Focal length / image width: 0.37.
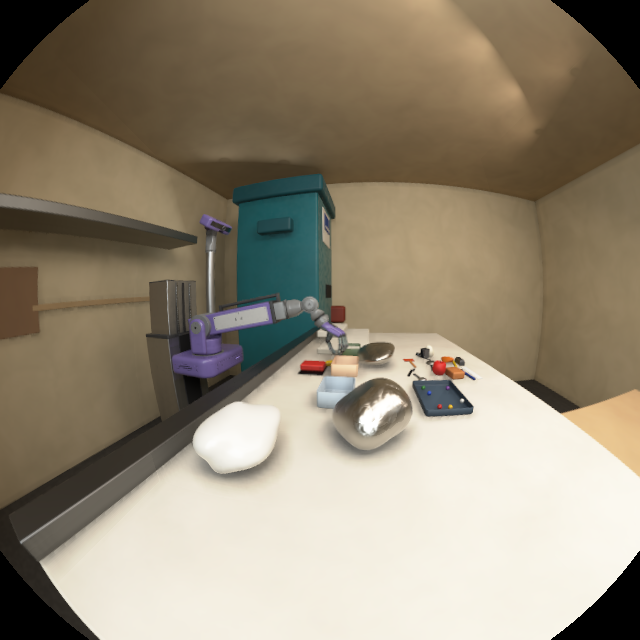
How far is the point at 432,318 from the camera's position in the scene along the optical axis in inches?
98.86

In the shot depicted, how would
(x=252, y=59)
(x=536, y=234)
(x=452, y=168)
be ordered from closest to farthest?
(x=252, y=59), (x=452, y=168), (x=536, y=234)

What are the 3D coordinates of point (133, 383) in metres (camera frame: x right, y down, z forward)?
(-1.570, 0.534, 1.520)

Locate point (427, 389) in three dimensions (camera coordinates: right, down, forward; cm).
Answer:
(34.9, 22.6, 69.6)

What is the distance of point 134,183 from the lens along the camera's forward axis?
1.349 metres

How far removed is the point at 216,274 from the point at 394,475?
9.691 ft

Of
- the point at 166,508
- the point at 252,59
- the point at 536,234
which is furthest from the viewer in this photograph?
the point at 536,234

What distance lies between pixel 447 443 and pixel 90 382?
205.1 centimetres

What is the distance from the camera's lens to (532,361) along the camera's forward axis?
7.420 feet

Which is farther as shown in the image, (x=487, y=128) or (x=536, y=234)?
(x=536, y=234)

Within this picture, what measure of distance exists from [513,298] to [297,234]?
8.715 ft

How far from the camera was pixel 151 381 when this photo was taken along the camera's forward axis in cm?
173.0

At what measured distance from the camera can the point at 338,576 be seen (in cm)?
15.5

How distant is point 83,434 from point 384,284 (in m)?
3.159

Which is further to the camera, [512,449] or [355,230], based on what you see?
[355,230]

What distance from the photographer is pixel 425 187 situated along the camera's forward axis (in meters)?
2.343

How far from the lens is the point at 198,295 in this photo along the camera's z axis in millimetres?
2445

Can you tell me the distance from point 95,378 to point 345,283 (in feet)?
8.519

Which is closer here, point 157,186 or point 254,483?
point 254,483

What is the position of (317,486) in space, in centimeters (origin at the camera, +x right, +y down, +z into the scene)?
(-0.4, 27.3, 32.3)

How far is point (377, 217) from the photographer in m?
2.507

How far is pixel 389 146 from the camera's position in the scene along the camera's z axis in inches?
66.01

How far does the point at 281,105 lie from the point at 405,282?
6.985 ft
